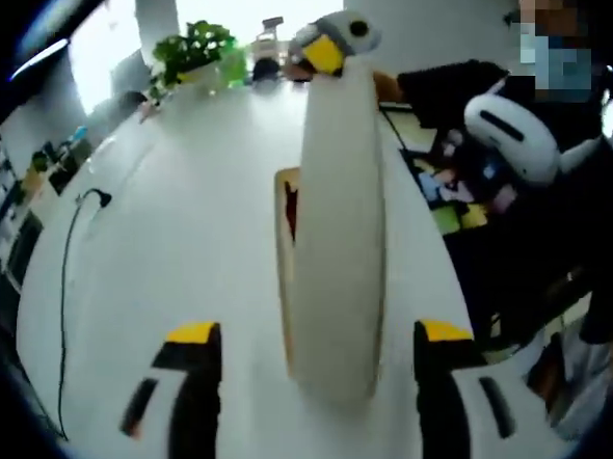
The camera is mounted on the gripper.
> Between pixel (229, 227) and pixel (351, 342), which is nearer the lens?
Pixel (351, 342).
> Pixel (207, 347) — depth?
About 80 mm.
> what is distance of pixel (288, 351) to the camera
About 163 mm.
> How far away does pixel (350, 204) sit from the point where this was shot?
About 114 mm.
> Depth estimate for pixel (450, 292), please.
About 180 mm.
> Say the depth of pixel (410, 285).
About 191 mm.
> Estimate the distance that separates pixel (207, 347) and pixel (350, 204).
About 101 mm.
